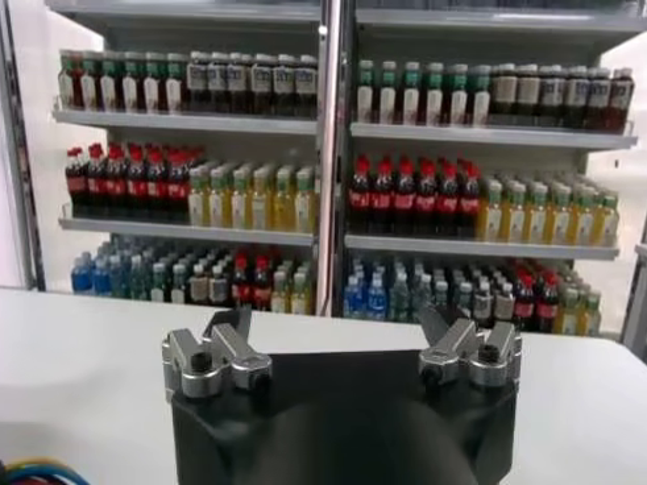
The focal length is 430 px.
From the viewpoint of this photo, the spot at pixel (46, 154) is 7 feet away.
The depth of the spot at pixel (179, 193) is 5 feet.
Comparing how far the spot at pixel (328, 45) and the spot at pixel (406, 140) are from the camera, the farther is the spot at pixel (406, 140).
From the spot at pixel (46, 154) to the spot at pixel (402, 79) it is 6 feet.
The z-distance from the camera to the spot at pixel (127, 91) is 5 feet.
